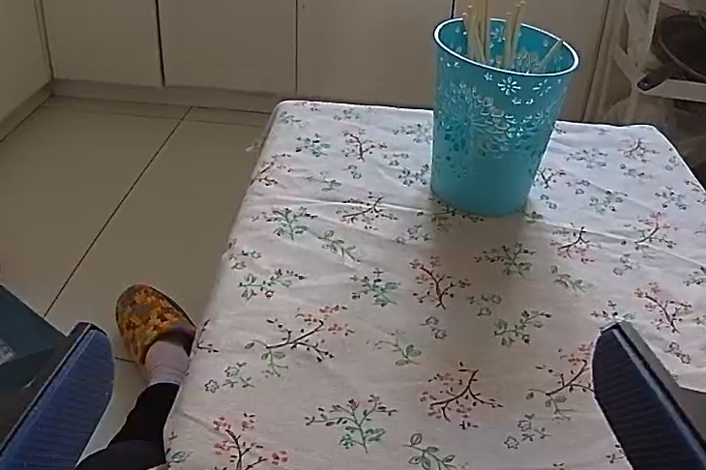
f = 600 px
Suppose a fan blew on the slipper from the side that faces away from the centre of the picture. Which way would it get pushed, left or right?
right

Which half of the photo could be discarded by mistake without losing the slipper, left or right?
right

